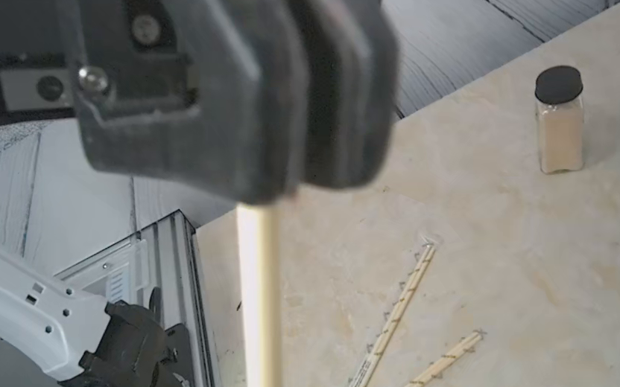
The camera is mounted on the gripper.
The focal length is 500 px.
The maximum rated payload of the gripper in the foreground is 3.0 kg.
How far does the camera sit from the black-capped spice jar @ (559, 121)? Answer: 512mm
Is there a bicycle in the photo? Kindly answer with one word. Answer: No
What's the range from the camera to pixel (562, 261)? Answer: 486mm
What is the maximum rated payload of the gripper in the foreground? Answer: 3.0 kg
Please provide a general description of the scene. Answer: A dark gripper in the foreground is positioned above a pale stick-like object, over a beige, marble-patterned surface. A small clear container with a black lid and two thin sticks with spiral markings rest on the surface. Part of a white and black robotic arm is visible at the lower left.
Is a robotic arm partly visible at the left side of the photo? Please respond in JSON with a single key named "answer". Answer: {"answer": "yes"}
